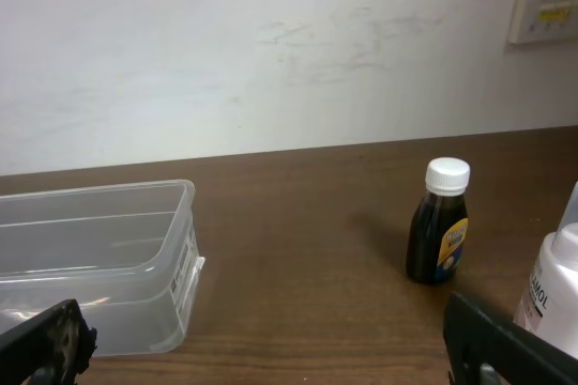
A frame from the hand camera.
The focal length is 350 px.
- To nest the white cap at column 447, row 176 onto the white spray bottle at column 563, row 283, which horizontal direction must the white cap at column 447, row 176 move as the camera sees it: left or right?
- right
- Suppose a hand presses on the camera-view left side of the white spray bottle at column 563, row 283 and shoves it sideways; will the white spray bottle at column 563, row 283 go toward the gripper or away from the gripper?
- away from the gripper
- For the white cap at column 447, row 176 to come late in a sideways sweep across the picture, which side should the sweep start on, right or left?
- left
- Which of the white spray bottle at column 563, row 283 or the white cap at column 447, row 176 survives longer if the picture is cropped downward from its top?
- the white spray bottle
